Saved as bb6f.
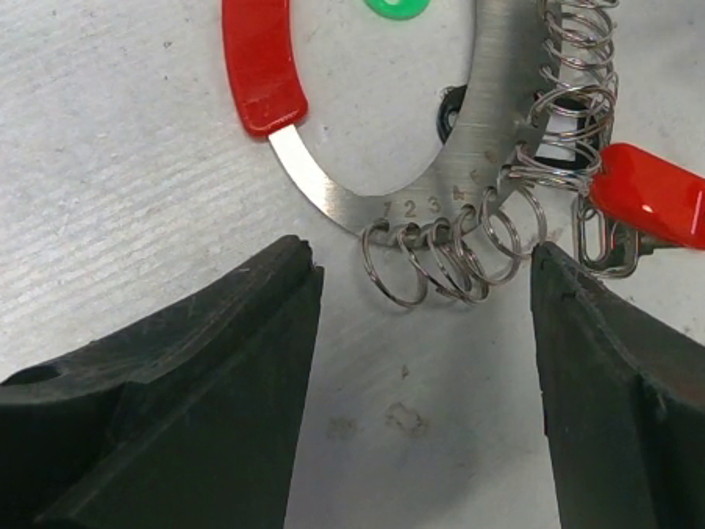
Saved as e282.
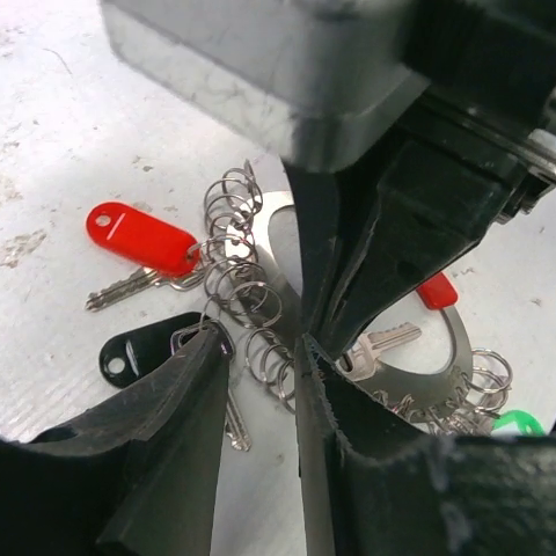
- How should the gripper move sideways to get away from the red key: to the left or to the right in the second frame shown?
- right
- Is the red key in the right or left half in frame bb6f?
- right
